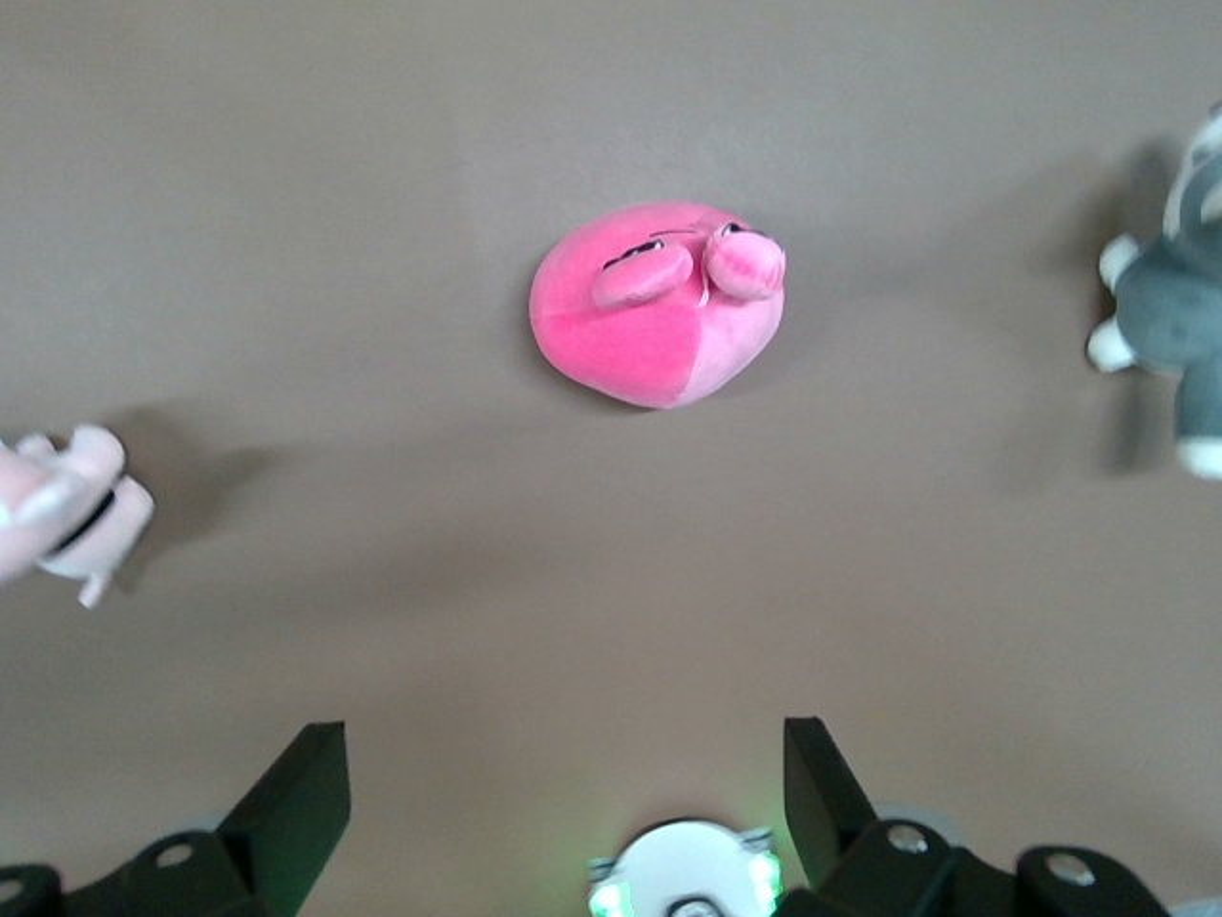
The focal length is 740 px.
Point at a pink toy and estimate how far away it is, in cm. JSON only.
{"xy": [655, 300], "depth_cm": 50.9}
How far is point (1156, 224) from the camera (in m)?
0.639
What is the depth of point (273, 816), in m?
0.117
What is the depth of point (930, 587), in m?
0.702
